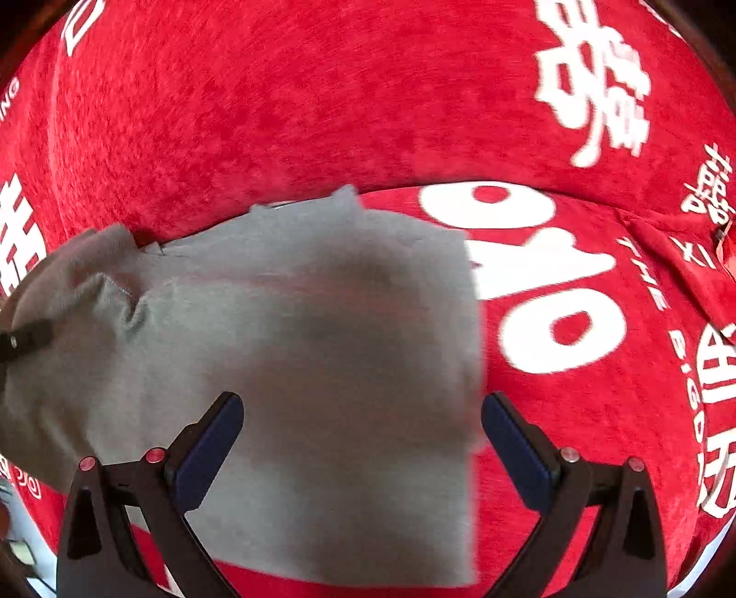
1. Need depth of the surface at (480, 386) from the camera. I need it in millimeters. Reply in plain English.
The distance between the lens and the surface at (480, 386) is 145 millimeters.
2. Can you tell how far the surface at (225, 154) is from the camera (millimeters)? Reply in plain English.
The distance between the lens and the surface at (225, 154) is 179 millimeters.
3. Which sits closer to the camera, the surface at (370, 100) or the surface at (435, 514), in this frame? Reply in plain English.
Looking at the surface at (370, 100) and the surface at (435, 514), the camera sits closer to the surface at (435, 514).
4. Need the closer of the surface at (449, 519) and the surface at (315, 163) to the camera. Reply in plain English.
Between the surface at (449, 519) and the surface at (315, 163), the one that comes first in depth is the surface at (449, 519).
